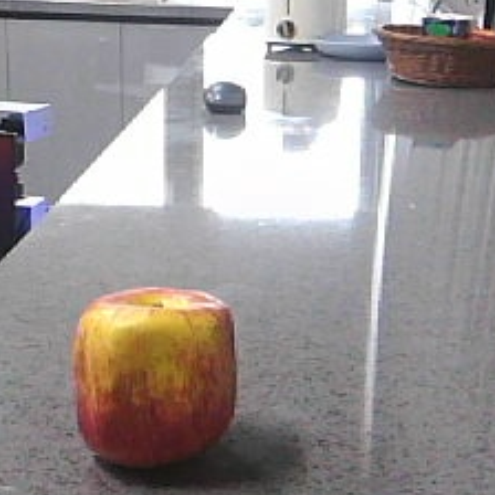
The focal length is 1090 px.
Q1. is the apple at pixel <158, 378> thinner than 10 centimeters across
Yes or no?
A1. Yes.

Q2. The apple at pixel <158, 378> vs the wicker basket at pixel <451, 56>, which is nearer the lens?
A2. The apple.

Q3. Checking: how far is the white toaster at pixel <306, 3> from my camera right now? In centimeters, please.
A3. Roughly 217 centimeters.

